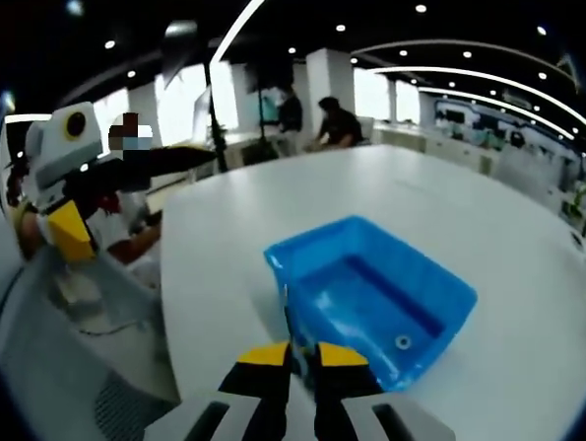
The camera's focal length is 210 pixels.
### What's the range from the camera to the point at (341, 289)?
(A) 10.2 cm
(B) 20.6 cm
B

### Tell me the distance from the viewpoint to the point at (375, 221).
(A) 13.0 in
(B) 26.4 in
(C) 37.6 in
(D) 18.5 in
A

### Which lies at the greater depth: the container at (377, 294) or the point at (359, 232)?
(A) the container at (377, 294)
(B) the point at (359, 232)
B

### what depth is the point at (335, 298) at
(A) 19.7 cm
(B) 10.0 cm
A

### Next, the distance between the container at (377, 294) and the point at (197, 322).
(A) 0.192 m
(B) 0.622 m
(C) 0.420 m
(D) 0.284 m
A

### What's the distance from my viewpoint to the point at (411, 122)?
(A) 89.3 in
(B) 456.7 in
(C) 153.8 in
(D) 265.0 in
C

